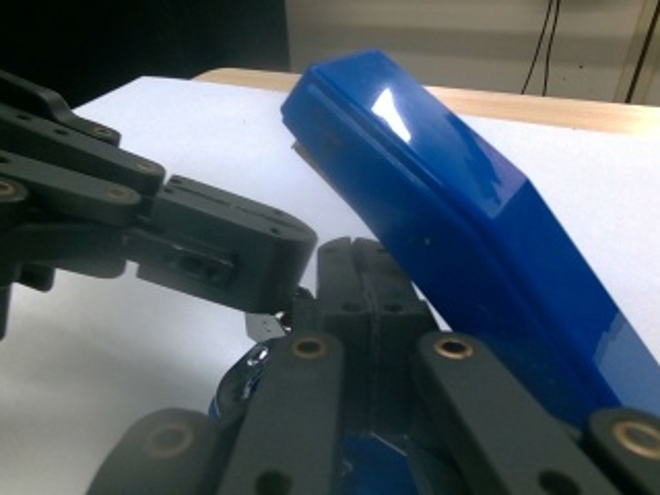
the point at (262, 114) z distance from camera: 13.4 inches
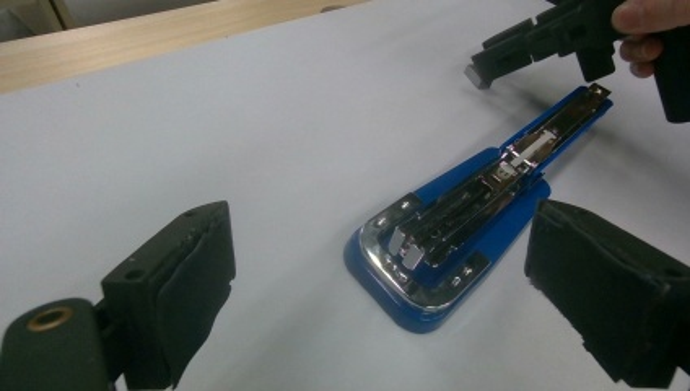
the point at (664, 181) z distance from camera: 10.0 inches
